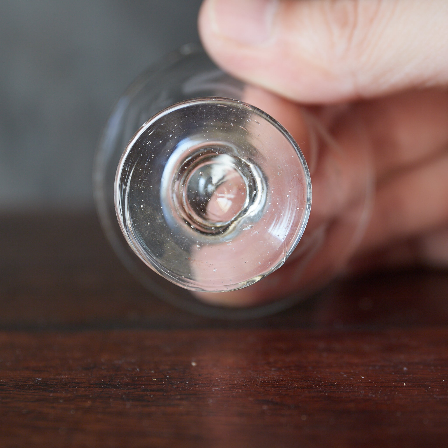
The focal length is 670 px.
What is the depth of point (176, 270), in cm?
13.1
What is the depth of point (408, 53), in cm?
16.4
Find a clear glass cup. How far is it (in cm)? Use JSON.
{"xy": [214, 188], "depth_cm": 13.8}
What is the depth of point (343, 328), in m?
0.165
